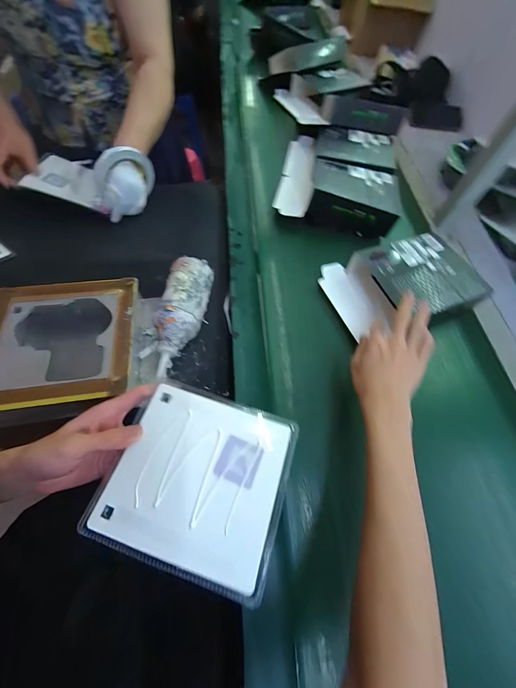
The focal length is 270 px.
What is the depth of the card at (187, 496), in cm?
26.2
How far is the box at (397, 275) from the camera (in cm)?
47.6
